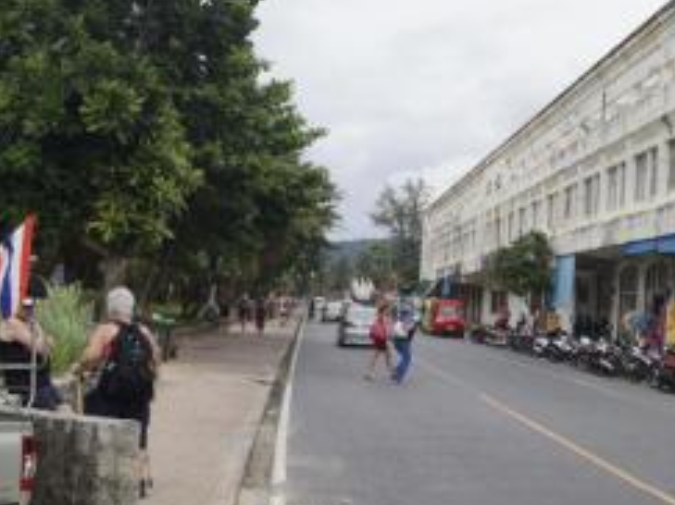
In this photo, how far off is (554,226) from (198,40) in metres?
36.5

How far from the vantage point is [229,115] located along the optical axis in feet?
88.3

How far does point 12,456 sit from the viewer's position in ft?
25.1

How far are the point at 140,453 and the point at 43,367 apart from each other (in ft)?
15.8

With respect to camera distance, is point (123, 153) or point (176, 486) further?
point (123, 153)

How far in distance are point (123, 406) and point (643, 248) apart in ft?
110

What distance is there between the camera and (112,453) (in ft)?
28.2

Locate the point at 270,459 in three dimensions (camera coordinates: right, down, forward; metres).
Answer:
(-0.76, 2.40, 14.34)

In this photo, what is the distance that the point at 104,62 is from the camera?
77.5 feet

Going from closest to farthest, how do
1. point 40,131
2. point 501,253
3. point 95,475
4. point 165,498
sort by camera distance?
point 95,475
point 165,498
point 40,131
point 501,253

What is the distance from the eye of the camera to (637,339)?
1461 inches

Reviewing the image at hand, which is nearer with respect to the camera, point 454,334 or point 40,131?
point 40,131

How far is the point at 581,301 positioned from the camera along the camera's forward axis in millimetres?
59209

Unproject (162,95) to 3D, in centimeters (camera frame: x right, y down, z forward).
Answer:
(-334, -303, 2425)

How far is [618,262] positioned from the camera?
52550 millimetres

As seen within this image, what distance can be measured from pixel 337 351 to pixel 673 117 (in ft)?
45.9

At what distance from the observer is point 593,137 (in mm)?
52809

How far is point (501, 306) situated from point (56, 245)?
51764mm

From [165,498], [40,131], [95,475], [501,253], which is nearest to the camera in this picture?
[95,475]

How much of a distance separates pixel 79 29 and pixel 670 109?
2314cm

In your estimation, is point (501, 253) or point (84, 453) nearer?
point (84, 453)

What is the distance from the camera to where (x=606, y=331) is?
4872cm

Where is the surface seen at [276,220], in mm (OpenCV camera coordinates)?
(-1790, -955, 37245)
